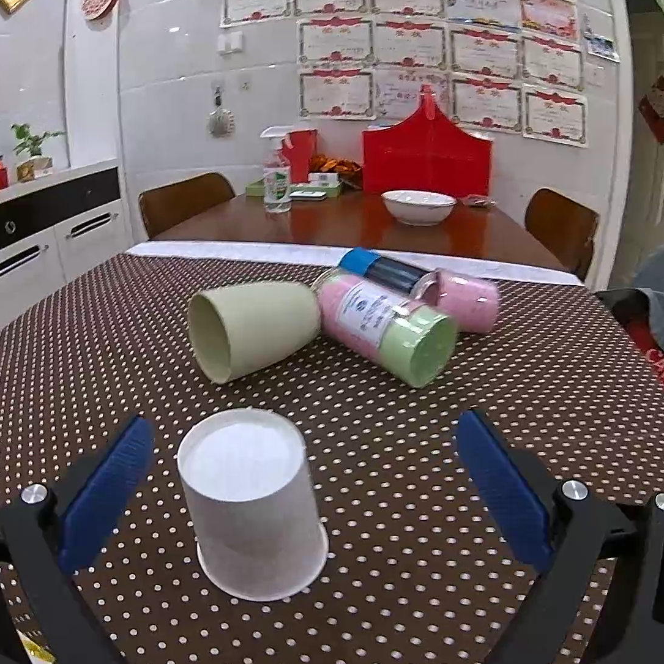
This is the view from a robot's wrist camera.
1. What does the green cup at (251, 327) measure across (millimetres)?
72 mm
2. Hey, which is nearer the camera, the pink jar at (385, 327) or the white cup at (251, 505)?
the white cup
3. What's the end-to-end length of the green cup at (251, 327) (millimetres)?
122 mm
